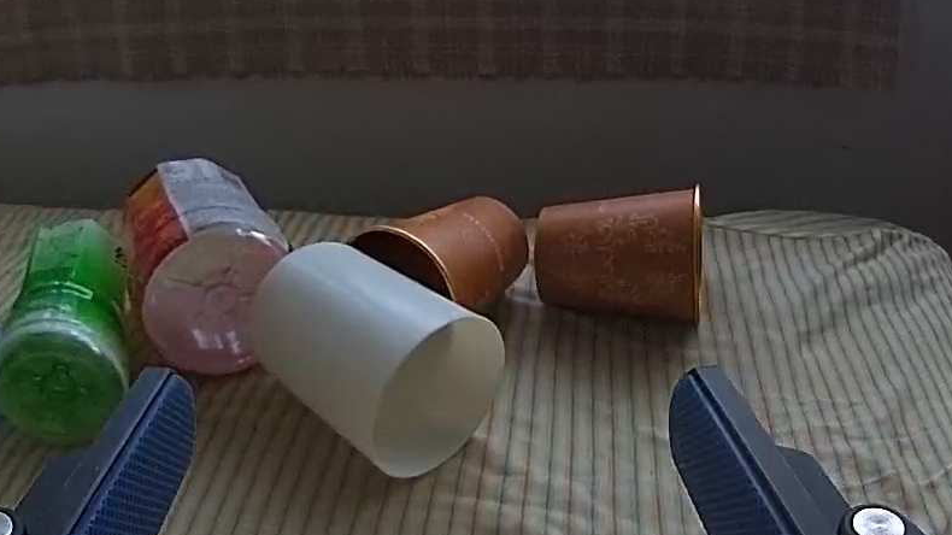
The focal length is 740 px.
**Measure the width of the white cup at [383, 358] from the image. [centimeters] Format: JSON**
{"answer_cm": 6.6}

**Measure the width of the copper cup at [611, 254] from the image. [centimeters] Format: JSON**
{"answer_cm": 5.7}

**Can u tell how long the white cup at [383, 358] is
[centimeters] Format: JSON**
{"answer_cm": 11.2}

